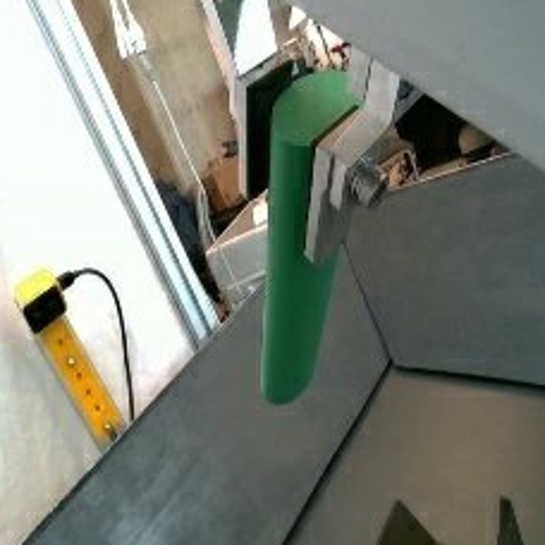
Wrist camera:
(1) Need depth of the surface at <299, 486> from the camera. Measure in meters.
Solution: 0.440m
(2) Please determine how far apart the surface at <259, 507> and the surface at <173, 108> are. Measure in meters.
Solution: 2.870m
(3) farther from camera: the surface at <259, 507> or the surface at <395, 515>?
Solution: the surface at <259, 507>
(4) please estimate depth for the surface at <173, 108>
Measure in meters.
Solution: 2.933m
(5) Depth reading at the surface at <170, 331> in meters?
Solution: 0.580m
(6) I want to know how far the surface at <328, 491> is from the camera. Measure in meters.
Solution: 0.439m
